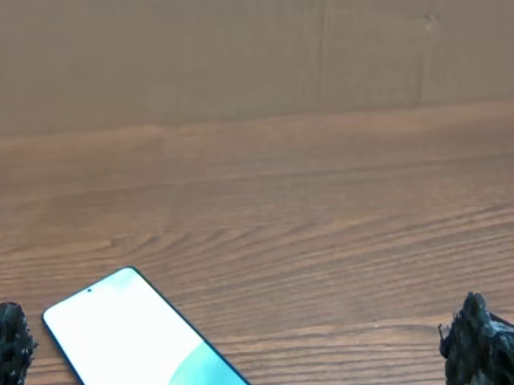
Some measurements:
Distance of the phone from the gripper fingertips? (Unit: centimetres) Leave out the unit. 20.3
